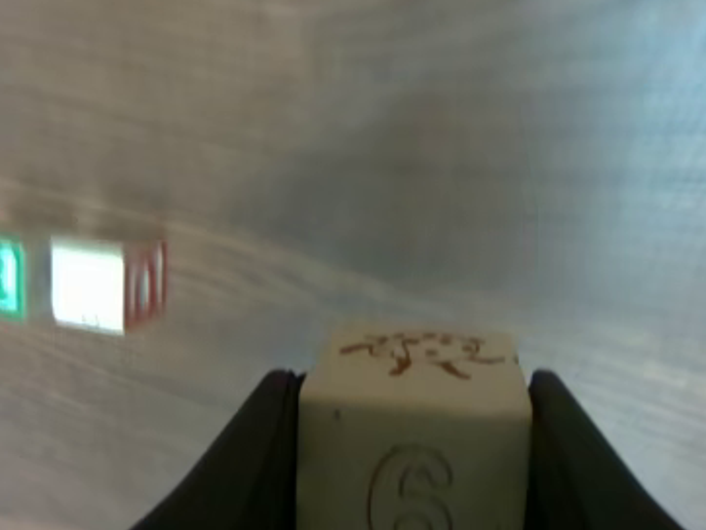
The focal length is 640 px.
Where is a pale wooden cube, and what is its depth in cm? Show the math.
Location: (414, 398)
Edge pixels: (299, 431), (529, 431)
Span in pixels = 529 - 299 = 230 px
Actual span ≈ 2.9 cm
Depth = focal length · actual span / span in pixels = 640 · 2.9 / 230 = 8.1 cm
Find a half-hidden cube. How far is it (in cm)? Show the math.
Location: (110, 273)
Edge pixels: (51, 285), (166, 285)
Span in pixels = 166 - 51 = 115 px
Actual span ≈ 4.3 cm
Depth = focal length · actual span / span in pixels = 640 · 4.3 / 115 = 23.9 cm
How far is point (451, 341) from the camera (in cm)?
10.3
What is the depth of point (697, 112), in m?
0.216
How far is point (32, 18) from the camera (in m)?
0.260
